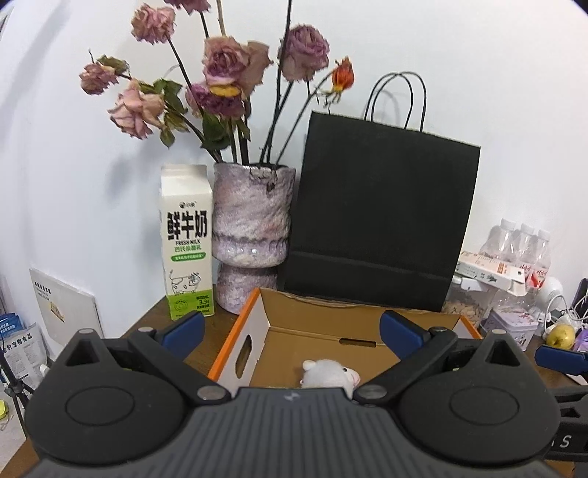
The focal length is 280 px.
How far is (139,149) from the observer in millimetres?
492

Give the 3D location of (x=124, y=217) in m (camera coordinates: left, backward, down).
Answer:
(0.384, -0.543, -0.061)

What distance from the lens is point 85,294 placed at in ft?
2.06

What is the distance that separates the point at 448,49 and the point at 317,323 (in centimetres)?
54.6

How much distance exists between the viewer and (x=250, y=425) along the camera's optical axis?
4.7 cm

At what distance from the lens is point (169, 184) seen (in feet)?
1.12

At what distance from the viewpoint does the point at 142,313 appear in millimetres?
616

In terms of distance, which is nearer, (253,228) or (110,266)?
(253,228)

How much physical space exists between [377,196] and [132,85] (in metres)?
0.35

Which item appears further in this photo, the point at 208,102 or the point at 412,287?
the point at 412,287

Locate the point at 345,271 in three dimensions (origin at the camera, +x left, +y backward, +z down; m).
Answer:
(-0.076, -0.391, 0.040)

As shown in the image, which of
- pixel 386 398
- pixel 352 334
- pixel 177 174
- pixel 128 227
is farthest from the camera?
pixel 128 227

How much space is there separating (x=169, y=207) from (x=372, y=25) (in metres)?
0.47

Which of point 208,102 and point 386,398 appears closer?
point 386,398

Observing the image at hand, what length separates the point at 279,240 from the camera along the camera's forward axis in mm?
407

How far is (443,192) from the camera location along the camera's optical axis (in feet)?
1.09

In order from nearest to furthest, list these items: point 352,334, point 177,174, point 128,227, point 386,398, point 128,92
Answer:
point 386,398, point 128,92, point 177,174, point 352,334, point 128,227

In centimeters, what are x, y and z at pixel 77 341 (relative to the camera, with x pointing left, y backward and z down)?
(7.7, -7.1, 3.4)

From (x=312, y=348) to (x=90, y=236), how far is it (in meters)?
0.61

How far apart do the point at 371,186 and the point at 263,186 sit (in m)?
0.14

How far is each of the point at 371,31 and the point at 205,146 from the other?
0.36 m

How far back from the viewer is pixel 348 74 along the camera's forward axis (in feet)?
0.73

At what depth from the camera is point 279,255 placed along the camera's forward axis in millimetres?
408
